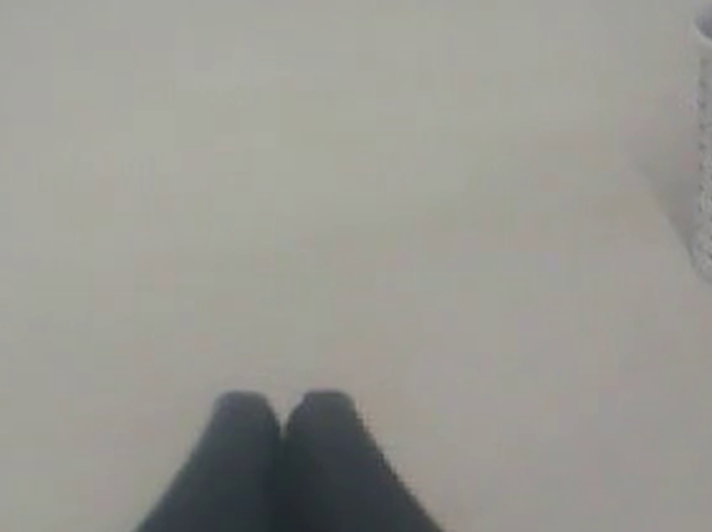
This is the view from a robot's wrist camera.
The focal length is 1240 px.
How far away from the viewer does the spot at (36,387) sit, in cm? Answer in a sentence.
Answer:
In camera coordinates, the spot at (36,387) has a depth of 40.9 cm.
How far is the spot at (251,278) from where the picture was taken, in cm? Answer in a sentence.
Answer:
The distance from the camera to the spot at (251,278) is 44.9 cm.
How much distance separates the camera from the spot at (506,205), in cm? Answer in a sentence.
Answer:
The camera's distance to the spot at (506,205) comes out to 47.8 cm.
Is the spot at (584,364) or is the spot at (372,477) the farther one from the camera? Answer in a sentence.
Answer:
Between the spot at (584,364) and the spot at (372,477), the more distant from the lens is the spot at (584,364).
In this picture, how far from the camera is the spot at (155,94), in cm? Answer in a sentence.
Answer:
In this image, the depth of the spot at (155,94) is roughly 55.8 cm.
